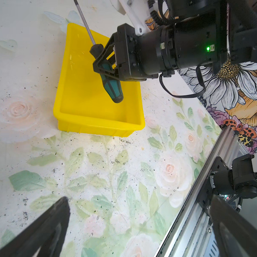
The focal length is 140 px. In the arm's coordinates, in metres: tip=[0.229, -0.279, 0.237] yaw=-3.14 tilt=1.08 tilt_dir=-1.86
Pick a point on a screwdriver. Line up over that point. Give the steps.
Screwdriver: pixel (111, 85)
Going straight down, the gripper lands at: (83, 214)
Offset right in the image ≈ -0.006 m, ignoring height (the point only appears right of the landing spot because of the viewpoint)
Offset up in the image ≈ 0.193 m
Image right, in the arm's axes = (cos(yaw), sin(yaw)) = (cos(-3.14), sin(-3.14)) = (-1.000, -0.002)
Image up, in the arm's axes = (-sin(yaw), cos(yaw)) = (0.002, -1.000)
Move = offset right × image right + offset up × image up = -0.006 × (-1.000, -0.002) + 0.193 × (0.002, -1.000) = (0.006, -0.193) m
Goal = tip + move = (0.229, -0.279) + (0.006, -0.193) = (0.235, -0.472) m
Distance to move = √(0.006² + (-0.193)²) = 0.193 m
Lined up to begin with (within 0.02 m)? 0.193 ≥ 0.02, so no
